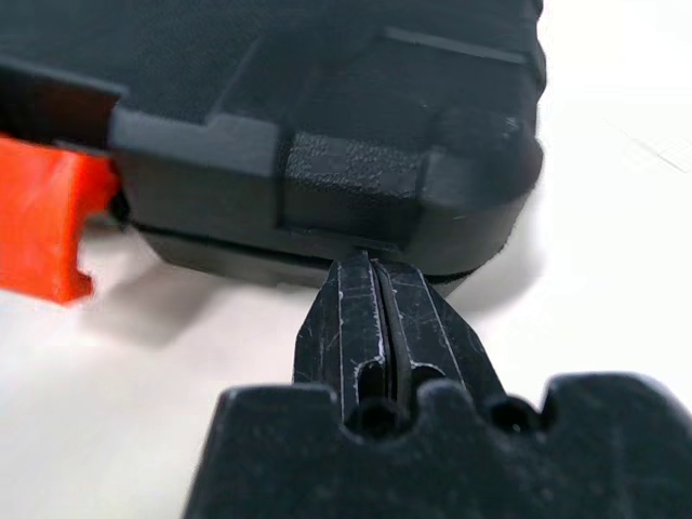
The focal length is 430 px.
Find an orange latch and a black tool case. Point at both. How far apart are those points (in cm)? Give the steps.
Orange latch: pixel (51, 186), depth ≈ 9.1 cm
Black tool case: pixel (282, 135), depth ≈ 9.2 cm
Gap across the image ≈ 5.1 cm
Depth gap = 9.2 - 9.1 = 0.1 cm
Straight-line distance = √(gap across the image² + depth gap²) = √(5.1² + 0.1²) = 5.1 cm
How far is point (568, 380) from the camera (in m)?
0.06
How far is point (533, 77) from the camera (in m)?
0.12
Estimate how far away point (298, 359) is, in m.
0.07
